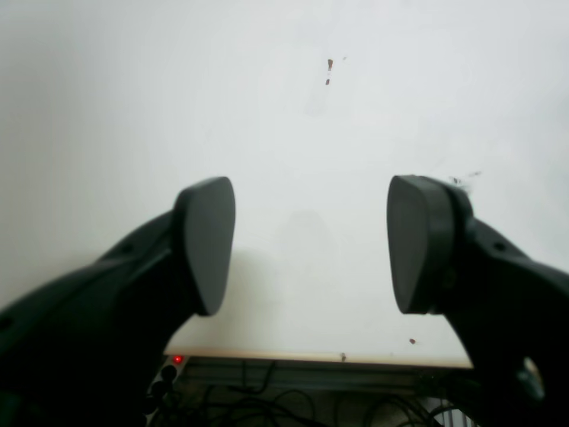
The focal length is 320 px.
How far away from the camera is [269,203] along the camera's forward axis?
210mm

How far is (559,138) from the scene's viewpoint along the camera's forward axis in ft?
0.57

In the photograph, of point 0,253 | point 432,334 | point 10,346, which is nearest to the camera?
point 10,346

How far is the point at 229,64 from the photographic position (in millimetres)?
267

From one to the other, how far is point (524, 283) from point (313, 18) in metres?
0.27

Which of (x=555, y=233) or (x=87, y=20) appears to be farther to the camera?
(x=87, y=20)

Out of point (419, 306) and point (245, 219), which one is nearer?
point (419, 306)

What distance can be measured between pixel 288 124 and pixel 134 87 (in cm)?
14.4

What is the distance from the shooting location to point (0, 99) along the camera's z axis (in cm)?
32.0

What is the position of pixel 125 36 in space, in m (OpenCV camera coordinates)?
(-0.142, -0.160, 0.309)

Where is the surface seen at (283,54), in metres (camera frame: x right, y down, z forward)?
(0.000, -0.125, 0.256)

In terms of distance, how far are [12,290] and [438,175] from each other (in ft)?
0.97

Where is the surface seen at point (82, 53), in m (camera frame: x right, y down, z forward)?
(-0.184, -0.146, 0.316)

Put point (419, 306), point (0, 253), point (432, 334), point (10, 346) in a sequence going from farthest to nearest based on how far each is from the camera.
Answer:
point (0, 253), point (432, 334), point (419, 306), point (10, 346)

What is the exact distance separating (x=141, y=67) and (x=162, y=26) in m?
0.05

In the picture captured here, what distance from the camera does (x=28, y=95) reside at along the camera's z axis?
0.31m

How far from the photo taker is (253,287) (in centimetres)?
19.2

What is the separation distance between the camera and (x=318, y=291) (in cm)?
18.0

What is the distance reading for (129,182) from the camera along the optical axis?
249 millimetres

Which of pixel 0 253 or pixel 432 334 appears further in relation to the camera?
pixel 0 253

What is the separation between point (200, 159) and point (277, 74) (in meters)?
0.09

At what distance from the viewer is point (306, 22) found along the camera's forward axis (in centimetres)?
26.2

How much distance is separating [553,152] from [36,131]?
1.266 feet
